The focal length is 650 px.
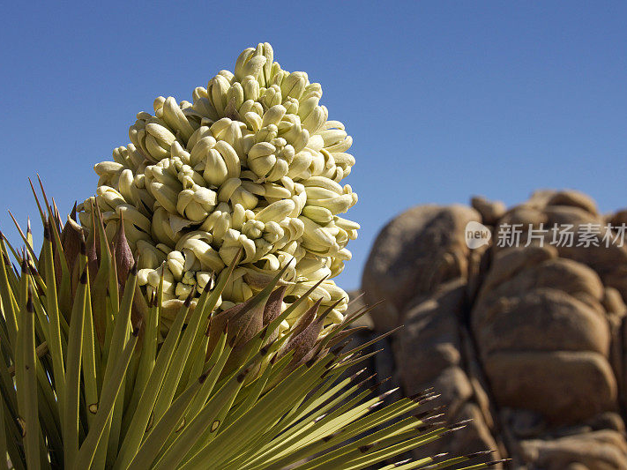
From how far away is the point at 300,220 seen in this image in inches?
49.5

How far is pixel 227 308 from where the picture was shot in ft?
3.91

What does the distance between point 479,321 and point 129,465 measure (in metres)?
7.33

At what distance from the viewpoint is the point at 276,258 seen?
1222 millimetres

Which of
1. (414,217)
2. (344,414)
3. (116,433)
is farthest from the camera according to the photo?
(414,217)

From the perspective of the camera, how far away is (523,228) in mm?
8298

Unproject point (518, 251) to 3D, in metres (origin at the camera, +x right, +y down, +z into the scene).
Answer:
(2.53, 0.21, 8.01)

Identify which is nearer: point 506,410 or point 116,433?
point 116,433

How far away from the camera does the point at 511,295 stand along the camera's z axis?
7756mm

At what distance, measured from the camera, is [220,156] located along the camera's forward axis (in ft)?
4.10

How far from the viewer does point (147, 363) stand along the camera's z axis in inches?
42.6

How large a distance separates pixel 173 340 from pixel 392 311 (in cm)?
772

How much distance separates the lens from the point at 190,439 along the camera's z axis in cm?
95

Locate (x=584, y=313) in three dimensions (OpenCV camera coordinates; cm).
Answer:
(310, 90, 743)

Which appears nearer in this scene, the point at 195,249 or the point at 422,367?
the point at 195,249

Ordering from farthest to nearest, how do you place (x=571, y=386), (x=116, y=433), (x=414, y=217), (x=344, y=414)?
1. (x=414, y=217)
2. (x=571, y=386)
3. (x=344, y=414)
4. (x=116, y=433)

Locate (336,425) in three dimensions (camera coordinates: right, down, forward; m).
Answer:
(0.05, 0.38, 1.30)

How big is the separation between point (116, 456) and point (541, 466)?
23.3ft

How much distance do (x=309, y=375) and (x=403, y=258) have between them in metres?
7.64

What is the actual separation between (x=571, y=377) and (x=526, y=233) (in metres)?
1.89

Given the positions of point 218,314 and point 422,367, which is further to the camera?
point 422,367

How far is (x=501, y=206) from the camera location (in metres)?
8.84

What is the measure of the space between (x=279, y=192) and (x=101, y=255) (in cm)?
36
